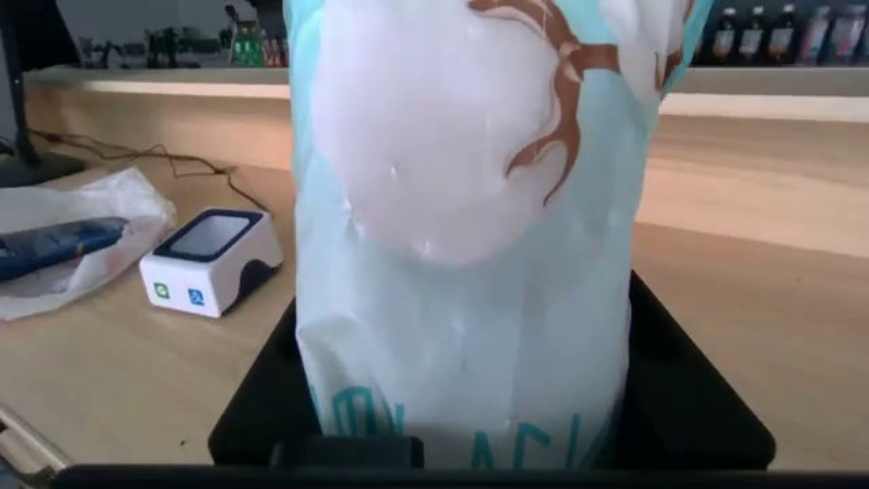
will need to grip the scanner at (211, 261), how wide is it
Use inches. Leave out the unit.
3.8

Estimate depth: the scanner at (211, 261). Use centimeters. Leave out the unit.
40.8

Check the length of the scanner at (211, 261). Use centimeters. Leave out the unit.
14.0

